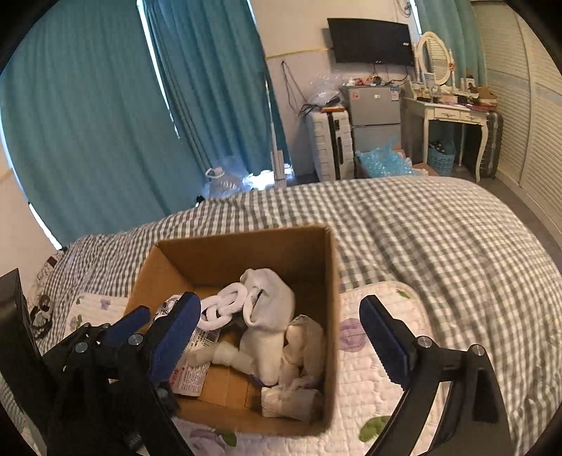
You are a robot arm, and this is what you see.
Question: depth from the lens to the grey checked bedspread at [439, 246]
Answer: 26.6 cm

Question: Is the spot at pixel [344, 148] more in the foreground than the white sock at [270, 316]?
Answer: No

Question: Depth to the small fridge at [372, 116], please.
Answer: 127.2 cm

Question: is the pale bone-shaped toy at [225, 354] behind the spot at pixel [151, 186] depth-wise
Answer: No

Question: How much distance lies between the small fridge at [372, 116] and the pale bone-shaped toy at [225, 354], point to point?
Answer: 161.6 cm

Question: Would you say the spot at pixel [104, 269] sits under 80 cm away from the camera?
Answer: Yes

